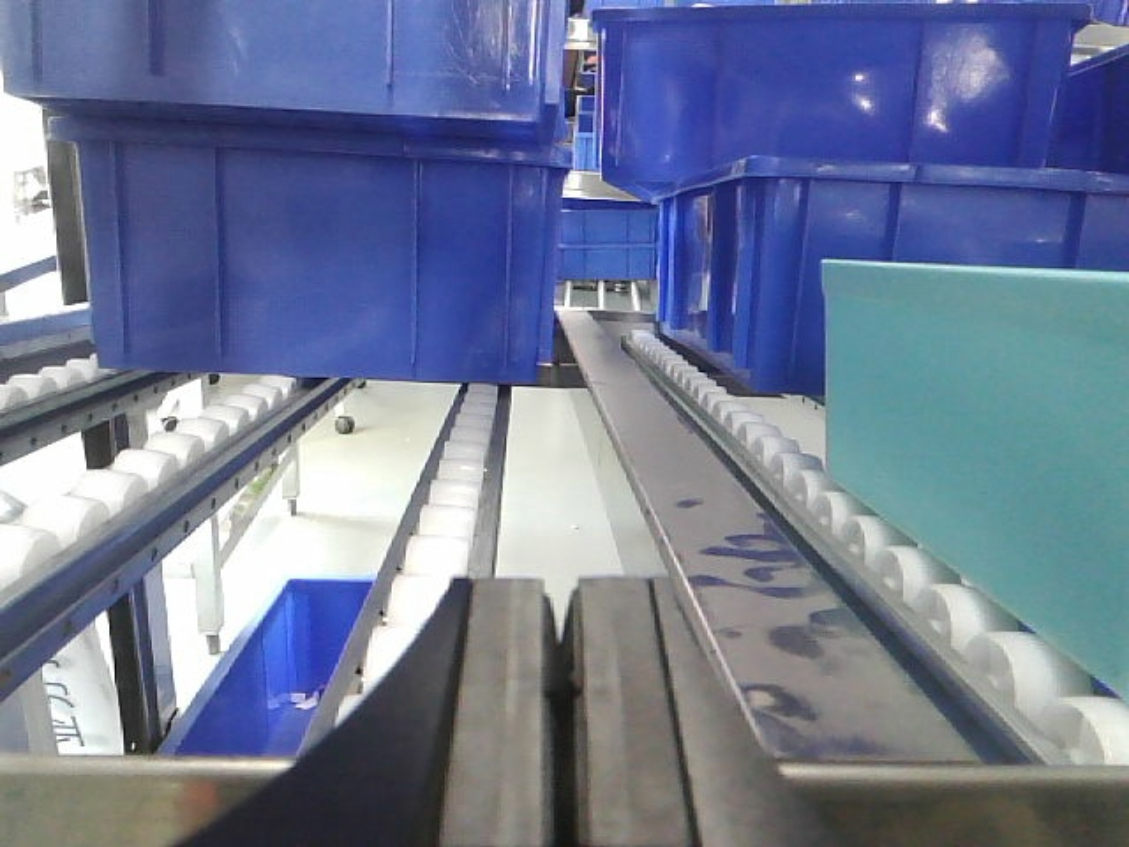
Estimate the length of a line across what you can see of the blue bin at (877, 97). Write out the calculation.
True span ≈ 39.7 cm
Endpoints: (602, 104), (1056, 93)
Span in pixels = sqrt((1056 - 602)^2 + (104 - 93)^2) = 454 px
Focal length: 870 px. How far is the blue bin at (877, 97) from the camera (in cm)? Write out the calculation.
Depth = focal length * true span / span in pixels = 870 * 39.7 / 454 = 76.1 cm
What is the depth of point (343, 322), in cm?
60.7
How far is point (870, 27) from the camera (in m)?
0.81
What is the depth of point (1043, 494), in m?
0.25
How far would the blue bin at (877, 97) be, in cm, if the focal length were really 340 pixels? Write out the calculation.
Depth = focal length * true span / span in pixels = 340 * 39.7 / 454 = 29.7 cm
